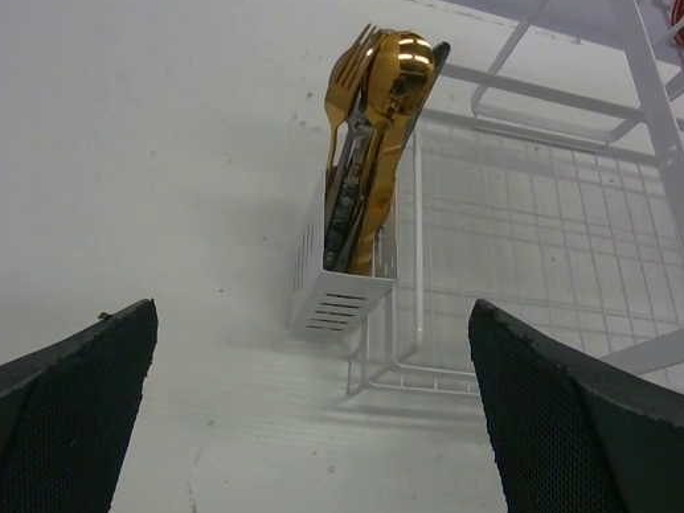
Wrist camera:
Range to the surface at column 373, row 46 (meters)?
roughly 0.297 m
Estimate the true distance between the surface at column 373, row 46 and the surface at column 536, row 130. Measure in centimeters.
roughly 34.3 cm
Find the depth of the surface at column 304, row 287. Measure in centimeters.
roughly 36.2 cm
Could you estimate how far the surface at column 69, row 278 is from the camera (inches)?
roughly 15.1 in
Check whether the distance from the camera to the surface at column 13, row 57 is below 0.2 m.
no
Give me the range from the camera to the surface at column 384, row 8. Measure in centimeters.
roughly 60.5 cm
